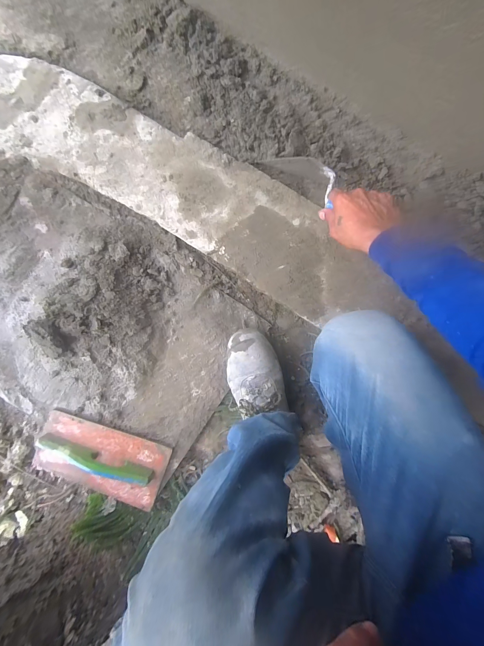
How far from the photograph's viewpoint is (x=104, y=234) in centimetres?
63.9

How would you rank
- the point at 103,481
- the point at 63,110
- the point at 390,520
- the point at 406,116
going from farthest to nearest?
the point at 103,481 > the point at 63,110 > the point at 406,116 > the point at 390,520

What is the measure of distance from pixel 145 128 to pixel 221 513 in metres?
0.65

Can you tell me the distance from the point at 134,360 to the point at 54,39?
2.306ft

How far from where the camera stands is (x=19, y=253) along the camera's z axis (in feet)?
2.19

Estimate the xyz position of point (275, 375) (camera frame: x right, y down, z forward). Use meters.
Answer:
(0.068, 0.105, 0.580)

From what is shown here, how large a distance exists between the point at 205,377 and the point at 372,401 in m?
0.37

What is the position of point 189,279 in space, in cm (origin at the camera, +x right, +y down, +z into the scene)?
(-11.4, -9.4, 62.7)

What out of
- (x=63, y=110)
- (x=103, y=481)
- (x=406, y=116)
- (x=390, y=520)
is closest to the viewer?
(x=390, y=520)

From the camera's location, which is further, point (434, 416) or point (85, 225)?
point (85, 225)

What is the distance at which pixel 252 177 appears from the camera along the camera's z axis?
0.55 meters

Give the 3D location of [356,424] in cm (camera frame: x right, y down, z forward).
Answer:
(15.0, 13.3, 37.8)

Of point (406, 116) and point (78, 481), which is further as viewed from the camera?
point (78, 481)

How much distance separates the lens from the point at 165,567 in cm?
20.4

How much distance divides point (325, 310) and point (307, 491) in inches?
16.34

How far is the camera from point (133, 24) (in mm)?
579

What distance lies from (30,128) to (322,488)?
0.99 meters

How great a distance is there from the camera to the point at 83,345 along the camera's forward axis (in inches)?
25.09

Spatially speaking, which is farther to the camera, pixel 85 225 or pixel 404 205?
pixel 85 225

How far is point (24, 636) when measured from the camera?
414 millimetres

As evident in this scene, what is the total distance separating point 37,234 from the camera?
659 millimetres

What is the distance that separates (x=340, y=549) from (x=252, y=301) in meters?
0.43

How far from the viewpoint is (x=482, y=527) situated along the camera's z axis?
0.32m
